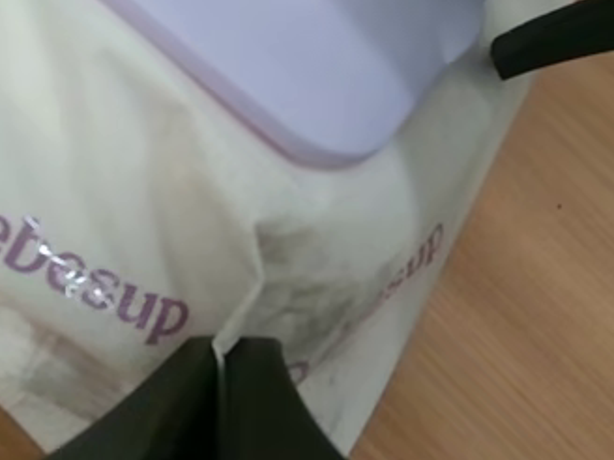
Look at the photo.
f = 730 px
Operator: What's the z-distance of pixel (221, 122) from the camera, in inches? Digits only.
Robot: 4.8
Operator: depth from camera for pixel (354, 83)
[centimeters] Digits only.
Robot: 13.3
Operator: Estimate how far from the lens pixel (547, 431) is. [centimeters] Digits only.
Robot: 20.7
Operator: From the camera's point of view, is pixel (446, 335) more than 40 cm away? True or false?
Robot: false
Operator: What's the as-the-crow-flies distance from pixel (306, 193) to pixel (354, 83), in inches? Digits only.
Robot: 1.0
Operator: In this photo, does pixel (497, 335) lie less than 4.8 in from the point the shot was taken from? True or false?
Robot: false
